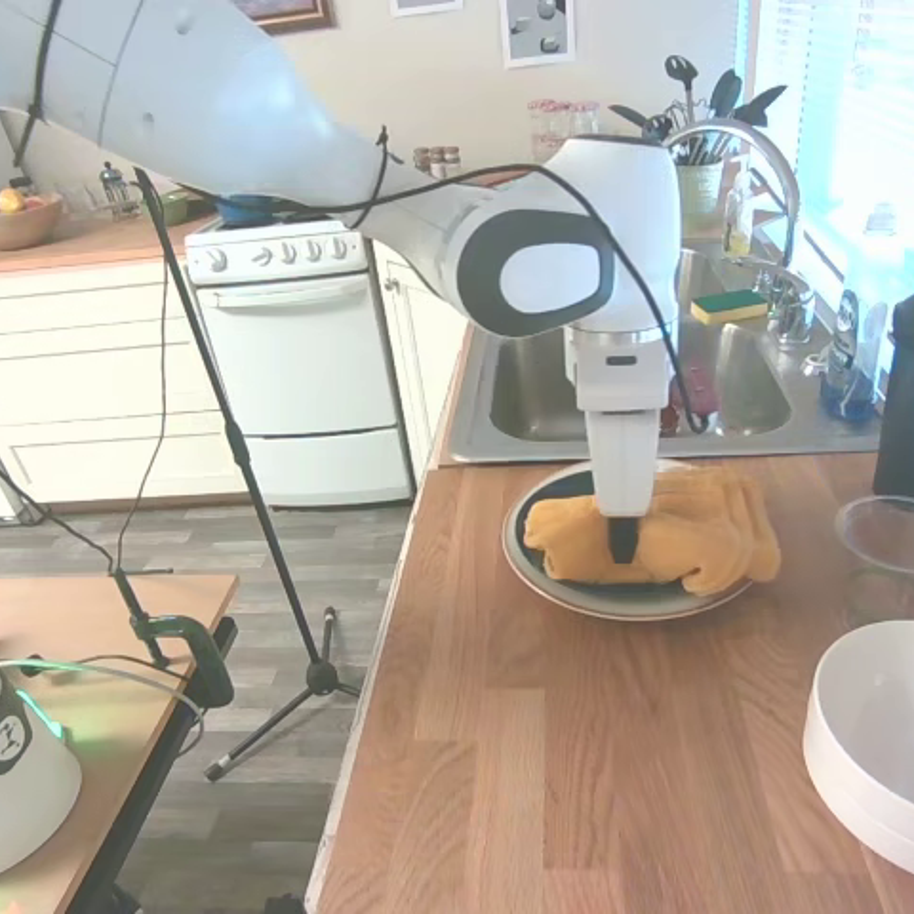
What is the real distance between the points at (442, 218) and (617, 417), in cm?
19.6
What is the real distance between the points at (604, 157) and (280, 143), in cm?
20.7
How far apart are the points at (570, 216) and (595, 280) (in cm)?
4.5
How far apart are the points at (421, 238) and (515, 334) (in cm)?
12.7
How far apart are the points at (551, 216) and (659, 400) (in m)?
0.143
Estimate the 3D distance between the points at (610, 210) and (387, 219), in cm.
17.1
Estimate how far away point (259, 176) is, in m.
0.456
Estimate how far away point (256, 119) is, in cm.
41.6
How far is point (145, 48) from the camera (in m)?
0.374
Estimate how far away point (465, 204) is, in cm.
53.4
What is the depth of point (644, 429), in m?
0.517
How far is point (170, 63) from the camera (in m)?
0.380
